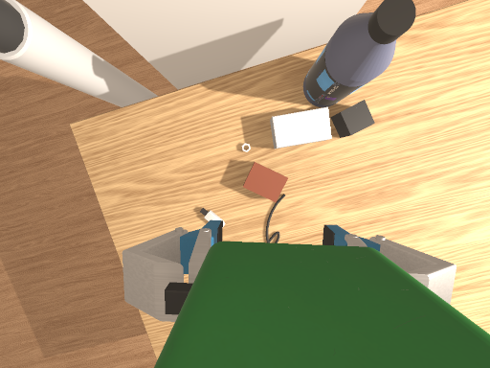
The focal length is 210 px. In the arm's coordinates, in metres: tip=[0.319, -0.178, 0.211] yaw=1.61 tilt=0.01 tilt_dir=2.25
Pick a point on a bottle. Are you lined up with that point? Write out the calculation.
Bottle: pixel (358, 52)
Spot straight below the gripper: (260, 194)
Gap right in the image ≈ 0.080 m
Gap up in the image ≈ 0.157 m
Image right, in the arm's axes = (cos(yaw), sin(yaw)) = (cos(1.61), sin(1.61)) = (-0.039, 0.999)
Image up, in the arm's axes = (-sin(yaw), cos(yaw)) = (-0.999, -0.039)
Move = gap right × image right + gap up × image up = 0.080 × (-0.039, 0.999) + 0.157 × (-0.999, -0.039) = (-0.160, 0.074) m
New position = tip + move = (0.319, -0.178) + (-0.160, 0.074) = (0.159, -0.104) m
Distance to move = √((-0.160)² + 0.074²) = 0.176 m
Lined up (within 0.02 m)? 0.176 ≥ 0.02, so no
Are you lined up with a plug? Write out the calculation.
Plug: pixel (211, 216)
Spot straight below the gripper: (260, 194)
Gap right in the image ≈ -0.080 m
Gap up in the image ≈ -0.043 m
Image right, in the arm's axes = (cos(yaw), sin(yaw)) = (cos(1.61), sin(1.61)) = (-0.039, 0.999)
Image up, in the arm's axes = (-sin(yaw), cos(yaw)) = (-0.999, -0.039)
Move = gap right × image right + gap up × image up = -0.080 × (-0.039, 0.999) + (-0.043) × (-0.999, -0.039) = (0.046, -0.078) m
New position = tip + move = (0.319, -0.178) + (0.046, -0.078) = (0.365, -0.256) m
Distance to move = √(0.046² + (-0.078)²) = 0.091 m
Lined up (within 0.02 m)? 0.091 ≥ 0.02, so no
